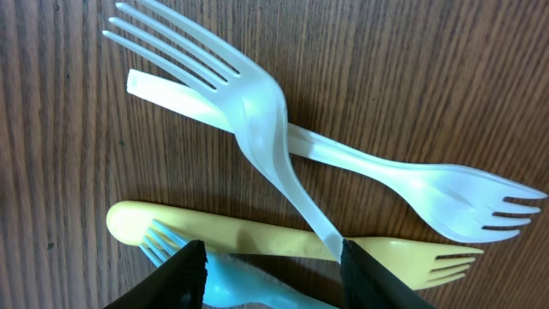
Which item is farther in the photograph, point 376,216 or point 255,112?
point 376,216

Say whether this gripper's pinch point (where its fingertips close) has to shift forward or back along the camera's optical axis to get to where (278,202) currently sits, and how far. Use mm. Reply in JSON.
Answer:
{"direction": "forward", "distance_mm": 24}

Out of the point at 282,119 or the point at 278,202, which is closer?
the point at 282,119

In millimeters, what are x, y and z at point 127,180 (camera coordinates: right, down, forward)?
(-63, 11, 119)

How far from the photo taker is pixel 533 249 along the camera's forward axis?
12.4 cm

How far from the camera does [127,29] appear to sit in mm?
99

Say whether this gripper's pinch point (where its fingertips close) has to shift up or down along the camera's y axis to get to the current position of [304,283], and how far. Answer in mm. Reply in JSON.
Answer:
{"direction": "down", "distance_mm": 27}

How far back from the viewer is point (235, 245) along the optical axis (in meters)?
0.117

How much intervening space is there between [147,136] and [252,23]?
0.197 feet

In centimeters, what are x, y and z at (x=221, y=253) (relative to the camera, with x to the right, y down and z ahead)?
(-2.3, 4.2, 11.9)

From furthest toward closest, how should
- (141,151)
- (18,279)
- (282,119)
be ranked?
(18,279)
(141,151)
(282,119)

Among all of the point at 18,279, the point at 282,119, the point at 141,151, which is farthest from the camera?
the point at 18,279

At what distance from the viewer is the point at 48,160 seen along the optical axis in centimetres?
11.7

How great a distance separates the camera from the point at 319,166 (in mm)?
112

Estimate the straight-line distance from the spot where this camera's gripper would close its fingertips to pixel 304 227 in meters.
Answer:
0.030

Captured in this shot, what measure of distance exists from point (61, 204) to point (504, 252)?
7.96 inches

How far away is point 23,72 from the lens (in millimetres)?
106

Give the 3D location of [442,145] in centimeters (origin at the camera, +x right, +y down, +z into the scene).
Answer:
(6.6, -0.4, 10.9)

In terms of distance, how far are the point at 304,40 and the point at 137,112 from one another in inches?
2.73

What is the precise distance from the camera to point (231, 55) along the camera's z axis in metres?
0.097

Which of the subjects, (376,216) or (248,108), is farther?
(376,216)

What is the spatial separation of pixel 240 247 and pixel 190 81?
6.9cm

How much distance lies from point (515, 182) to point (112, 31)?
163 mm

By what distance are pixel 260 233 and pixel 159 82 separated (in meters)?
0.072

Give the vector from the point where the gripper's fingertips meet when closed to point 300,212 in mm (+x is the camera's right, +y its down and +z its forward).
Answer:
(11, -11, 16)

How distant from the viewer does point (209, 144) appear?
0.112 m

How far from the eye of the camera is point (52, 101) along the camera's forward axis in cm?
10.9
